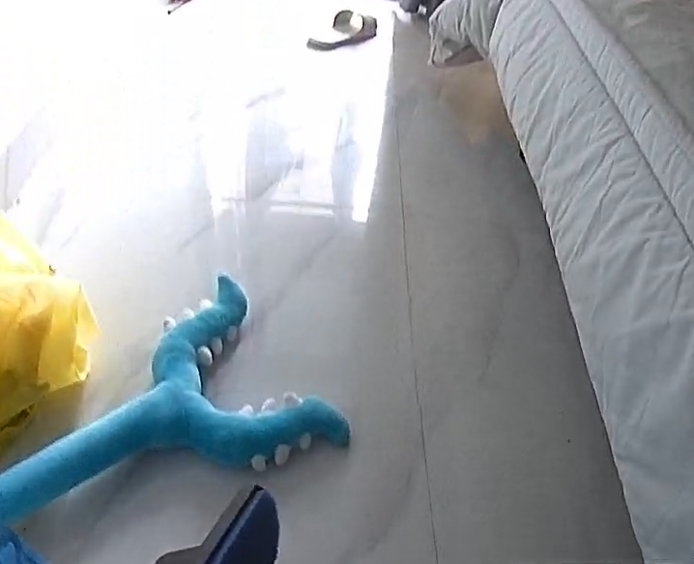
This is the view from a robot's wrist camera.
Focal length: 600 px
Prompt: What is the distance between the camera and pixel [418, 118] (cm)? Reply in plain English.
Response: That's 123.2 centimetres.

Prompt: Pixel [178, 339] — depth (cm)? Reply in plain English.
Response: Estimated at 70.3 centimetres.

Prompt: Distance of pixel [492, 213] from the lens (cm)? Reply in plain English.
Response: The depth is 101.7 centimetres.

